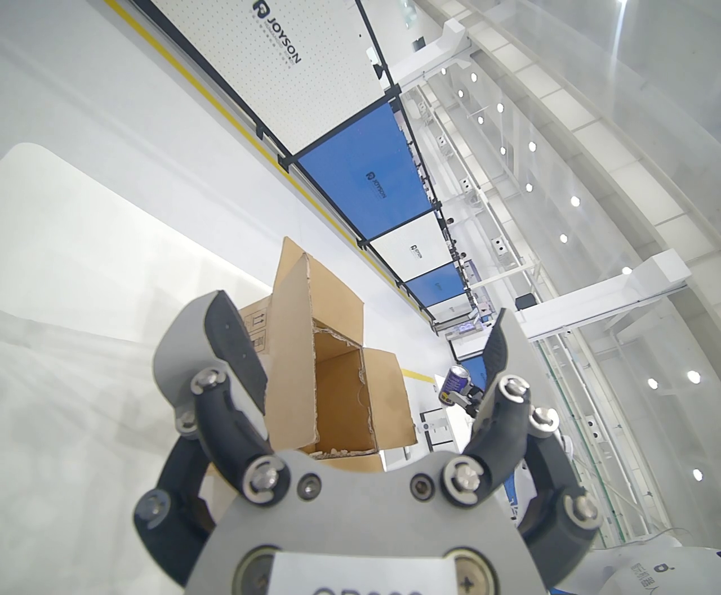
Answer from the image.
| distance to the spot at pixel (302, 96) minus distance to the spot at pixel (219, 411) | 6 feet |
| depth reading for the spot at pixel (263, 196) | 6 feet |
| camera distance difference the spot at pixel (641, 183) vs the box at (338, 388) | 13 feet |
| farthest of the spot at pixel (591, 225) and the spot at pixel (441, 158) | The spot at pixel (441, 158) |
| the spot at pixel (535, 21) camera range | 16 feet |
